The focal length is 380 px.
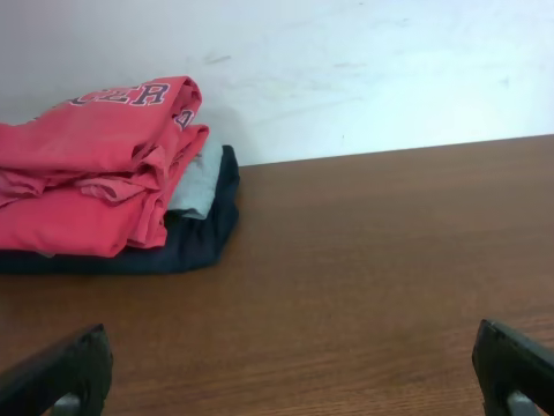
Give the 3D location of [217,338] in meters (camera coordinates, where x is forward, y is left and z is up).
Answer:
(0.317, 0.050, -0.109)

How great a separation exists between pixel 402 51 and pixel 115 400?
558 mm

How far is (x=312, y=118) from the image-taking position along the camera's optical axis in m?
0.599

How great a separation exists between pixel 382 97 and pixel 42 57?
0.506 m

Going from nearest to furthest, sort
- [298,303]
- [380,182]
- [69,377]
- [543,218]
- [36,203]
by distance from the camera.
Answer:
1. [69,377]
2. [298,303]
3. [36,203]
4. [543,218]
5. [380,182]

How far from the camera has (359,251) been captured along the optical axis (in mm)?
399

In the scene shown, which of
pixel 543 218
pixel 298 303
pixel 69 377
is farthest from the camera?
pixel 543 218

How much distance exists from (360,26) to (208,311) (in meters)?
0.446

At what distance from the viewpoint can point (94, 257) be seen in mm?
393

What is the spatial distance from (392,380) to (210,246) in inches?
8.62

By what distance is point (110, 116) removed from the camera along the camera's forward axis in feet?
1.334

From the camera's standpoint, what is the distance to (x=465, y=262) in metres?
0.364

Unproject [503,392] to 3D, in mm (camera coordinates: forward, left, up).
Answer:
(81, -51, -41)

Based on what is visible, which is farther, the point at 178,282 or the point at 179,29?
the point at 179,29

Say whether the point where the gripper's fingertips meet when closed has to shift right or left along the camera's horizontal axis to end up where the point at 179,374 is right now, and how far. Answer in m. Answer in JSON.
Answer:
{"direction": "left", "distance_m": 0.078}

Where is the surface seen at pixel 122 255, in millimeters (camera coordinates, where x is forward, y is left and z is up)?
(391, 158, -49)

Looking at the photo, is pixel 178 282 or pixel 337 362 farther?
pixel 178 282

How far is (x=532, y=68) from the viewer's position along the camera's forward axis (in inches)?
22.44

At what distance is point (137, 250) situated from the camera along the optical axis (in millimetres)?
388

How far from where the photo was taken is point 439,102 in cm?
59.2

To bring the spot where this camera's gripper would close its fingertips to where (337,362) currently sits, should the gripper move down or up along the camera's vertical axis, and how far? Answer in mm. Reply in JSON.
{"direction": "down", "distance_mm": 84}

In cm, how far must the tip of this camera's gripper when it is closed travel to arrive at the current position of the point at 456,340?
24.8

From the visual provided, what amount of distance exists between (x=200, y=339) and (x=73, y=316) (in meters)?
0.133

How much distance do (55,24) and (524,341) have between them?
64.1 cm

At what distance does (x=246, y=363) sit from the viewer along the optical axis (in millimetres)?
292

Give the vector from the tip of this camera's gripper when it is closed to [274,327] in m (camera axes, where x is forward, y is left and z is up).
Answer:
(0.225, 0.006, -0.068)
